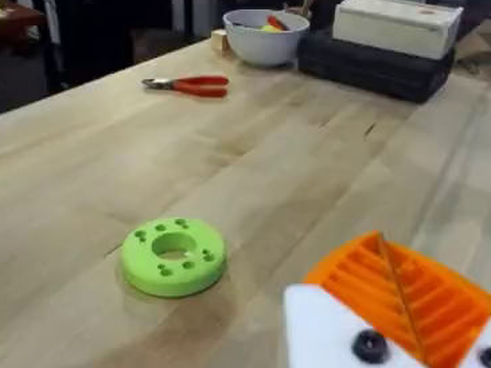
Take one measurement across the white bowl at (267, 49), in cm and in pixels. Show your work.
Real size ≈ 12.2 cm
Edges: (229, 38), (300, 38)
Size in the image = 300 − 229 = 71 px
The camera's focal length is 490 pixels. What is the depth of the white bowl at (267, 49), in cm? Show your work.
Distance from the camera = focal length × real size ÷ size in the image = 490 × 12.2 ÷ 71 = 84.2 cm
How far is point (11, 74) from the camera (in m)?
3.22
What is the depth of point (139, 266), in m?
0.40
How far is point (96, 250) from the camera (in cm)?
44.0
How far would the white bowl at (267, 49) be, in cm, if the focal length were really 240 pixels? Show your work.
Distance from the camera = focal length × real size ÷ size in the image = 240 × 12.2 ÷ 71 = 41.2 cm
